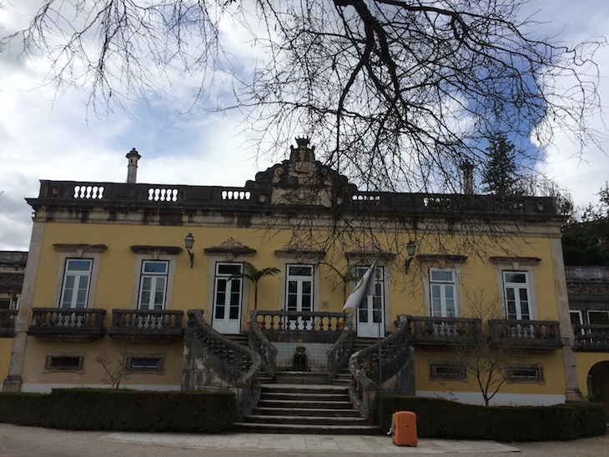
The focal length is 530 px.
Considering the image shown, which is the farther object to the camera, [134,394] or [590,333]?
[590,333]

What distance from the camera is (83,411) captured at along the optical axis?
38.7 feet

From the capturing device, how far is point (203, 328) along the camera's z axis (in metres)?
16.1

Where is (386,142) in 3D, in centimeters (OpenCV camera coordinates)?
(93, -98, 596)

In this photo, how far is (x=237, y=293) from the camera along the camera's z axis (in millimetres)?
19453

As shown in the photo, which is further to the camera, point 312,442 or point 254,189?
point 254,189

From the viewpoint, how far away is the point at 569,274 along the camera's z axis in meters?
26.0

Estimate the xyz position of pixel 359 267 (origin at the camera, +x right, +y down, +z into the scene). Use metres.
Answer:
(2.04, 1.43, 19.39)

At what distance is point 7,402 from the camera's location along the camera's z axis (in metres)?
12.6

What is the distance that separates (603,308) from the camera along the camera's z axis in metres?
24.2

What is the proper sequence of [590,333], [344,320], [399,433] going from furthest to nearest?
[590,333] → [344,320] → [399,433]

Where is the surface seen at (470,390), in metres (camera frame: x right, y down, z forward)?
(5.73, 5.62, 18.22)

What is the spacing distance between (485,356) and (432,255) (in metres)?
3.63

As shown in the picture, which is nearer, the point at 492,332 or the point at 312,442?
the point at 312,442

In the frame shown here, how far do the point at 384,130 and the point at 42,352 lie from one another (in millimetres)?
16923

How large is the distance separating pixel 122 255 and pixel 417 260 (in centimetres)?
1095

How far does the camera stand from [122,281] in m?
19.3

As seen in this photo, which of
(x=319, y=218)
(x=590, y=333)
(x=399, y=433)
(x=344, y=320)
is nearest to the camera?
(x=399, y=433)

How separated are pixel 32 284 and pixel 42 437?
10079mm

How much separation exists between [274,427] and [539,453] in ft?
18.3

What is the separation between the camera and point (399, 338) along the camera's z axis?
1622 cm

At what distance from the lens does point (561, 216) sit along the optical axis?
2009 cm

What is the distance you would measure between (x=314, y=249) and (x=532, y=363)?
870 cm
